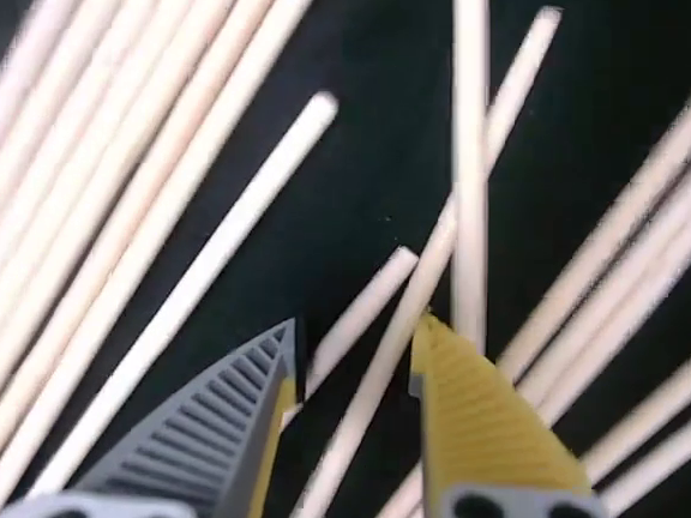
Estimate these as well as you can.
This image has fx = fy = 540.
I need the actual distance from the point at (188,432) to the point at (85,48), not the on-screen one. Give it in inches. Just the number.
Answer: 3
Distance between the point at (502,227) and the point at (29,365) please
Give it in inches. Just the number.
Answer: 4
So how far away from us is the point at (137,416) in this picture, in inches? Just the number.
Answer: 5
What's the range from the camera to the point at (278,48), in inches? Just the number.
Answer: 4
The point at (137,416) is how far from the point at (278,48), in inches? Just the number.
Answer: 3
what is distance of the point at (416,491) to the camera
Give it in inches. Just the number.
Answer: 5
What's the camera depth reading for the point at (29,365), in inches? Just the number.
Answer: 5
